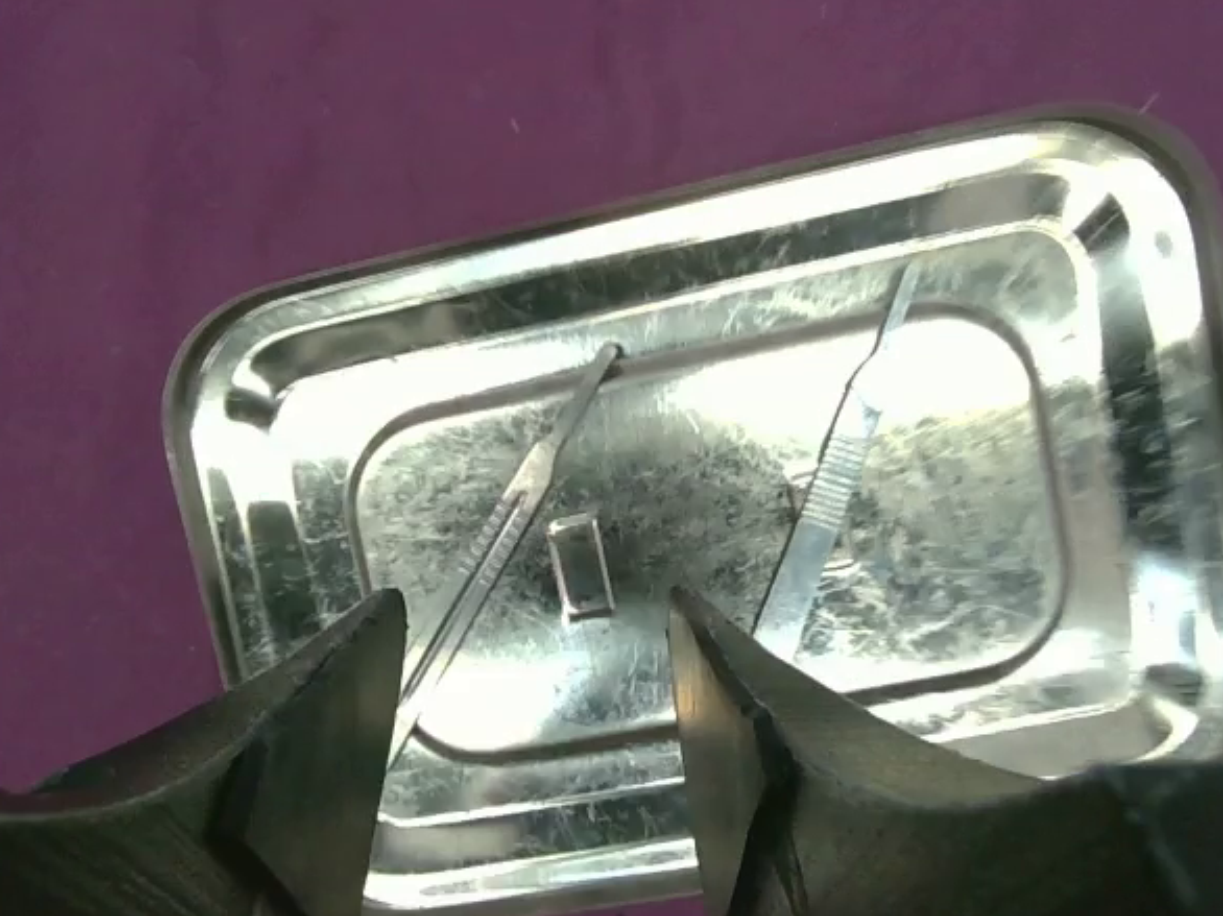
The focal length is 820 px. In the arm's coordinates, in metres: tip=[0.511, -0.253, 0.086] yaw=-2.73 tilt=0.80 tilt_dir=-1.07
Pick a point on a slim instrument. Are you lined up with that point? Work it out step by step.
Slim instrument: pixel (518, 510)
Spot straight below the gripper: (571, 549)
Offset right in the picture ≈ -0.014 m
Offset up in the picture ≈ 0.010 m
Picture right, in the arm's axes = (cos(yaw), sin(yaw)) = (cos(-2.73), sin(-2.73)) = (-0.916, -0.400)
Picture up, in the arm's axes = (-sin(yaw), cos(yaw)) = (0.400, -0.916)
Move = offset right × picture right + offset up × picture up = -0.014 × (-0.916, -0.400) + 0.010 × (0.400, -0.916) = (0.017, -0.004) m
Goal = tip + move = (0.511, -0.253) + (0.017, -0.004) = (0.528, -0.257) m
Length of the move = √(0.017² + (-0.004)²) = 0.017 m
Lined up (within 0.02 m)? 0.017 < 0.02, so yes
